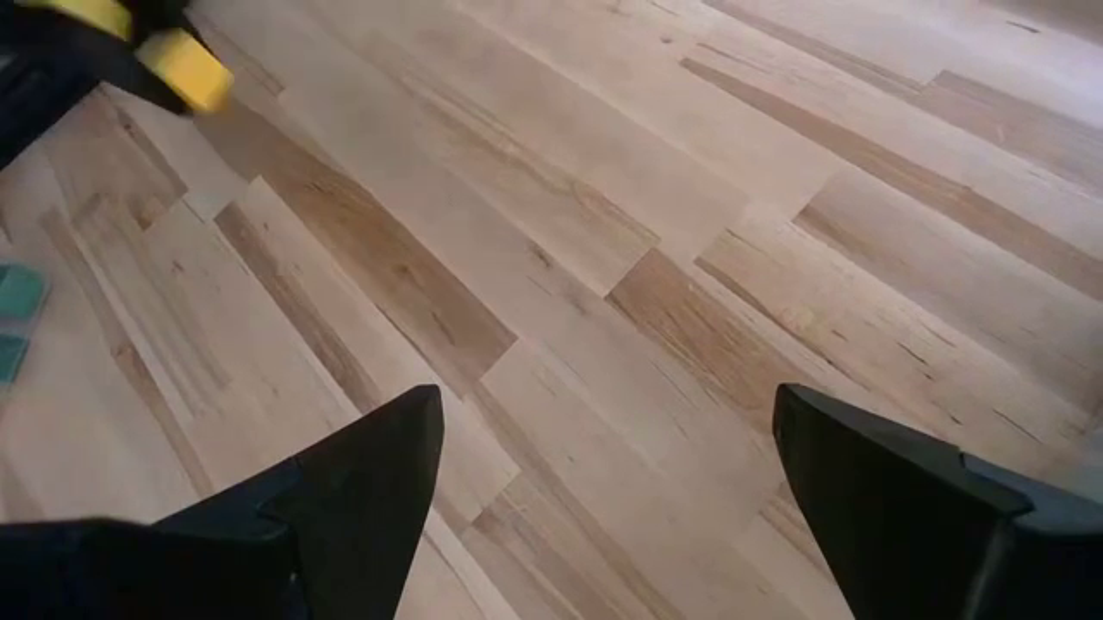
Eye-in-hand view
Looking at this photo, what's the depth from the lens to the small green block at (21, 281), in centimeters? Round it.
approx. 40 cm
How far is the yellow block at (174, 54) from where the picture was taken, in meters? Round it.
approx. 0.33 m
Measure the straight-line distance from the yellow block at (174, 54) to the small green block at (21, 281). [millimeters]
approx. 217 mm
